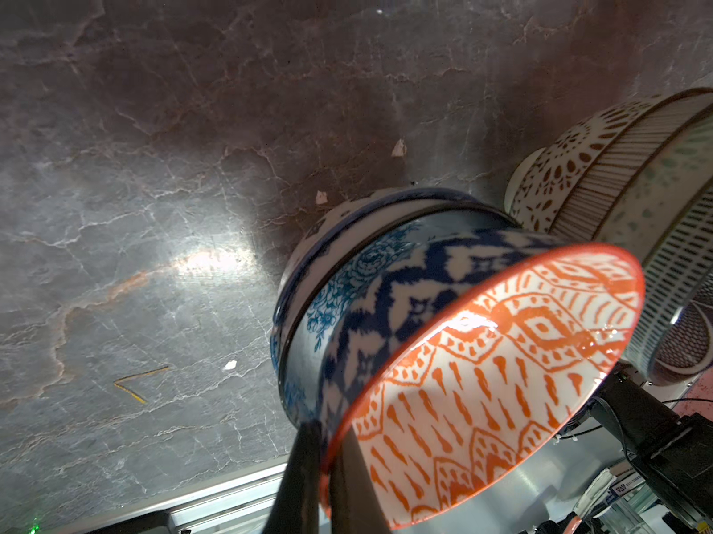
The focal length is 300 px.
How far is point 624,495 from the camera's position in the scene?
2.155 feet

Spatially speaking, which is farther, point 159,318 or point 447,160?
point 447,160

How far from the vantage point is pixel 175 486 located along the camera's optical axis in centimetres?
21.8

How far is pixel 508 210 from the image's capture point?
19.2cm

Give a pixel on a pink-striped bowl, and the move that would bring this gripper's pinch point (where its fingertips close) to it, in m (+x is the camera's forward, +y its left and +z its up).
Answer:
(610, 176), offset (0.037, -0.111, 0.084)

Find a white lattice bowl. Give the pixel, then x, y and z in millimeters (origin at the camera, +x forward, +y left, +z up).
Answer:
(563, 161), at (151, -95, 46)

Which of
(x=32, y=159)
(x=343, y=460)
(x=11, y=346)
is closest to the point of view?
(x=343, y=460)

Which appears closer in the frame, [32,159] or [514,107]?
[32,159]

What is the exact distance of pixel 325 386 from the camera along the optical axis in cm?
7.9

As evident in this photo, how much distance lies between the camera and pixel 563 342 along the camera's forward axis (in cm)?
13.2

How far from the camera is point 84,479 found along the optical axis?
181mm

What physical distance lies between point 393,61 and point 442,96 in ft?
0.108

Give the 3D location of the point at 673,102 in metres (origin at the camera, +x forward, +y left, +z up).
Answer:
(0.136, -0.127, 0.063)

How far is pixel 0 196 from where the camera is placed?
0.103 metres

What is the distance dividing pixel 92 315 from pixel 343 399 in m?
0.145

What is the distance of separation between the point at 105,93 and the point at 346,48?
98mm

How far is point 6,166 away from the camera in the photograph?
0.328 ft

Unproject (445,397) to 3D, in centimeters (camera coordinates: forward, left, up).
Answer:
(15.3, -4.2, -6.0)

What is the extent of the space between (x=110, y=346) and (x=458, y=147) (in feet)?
0.712
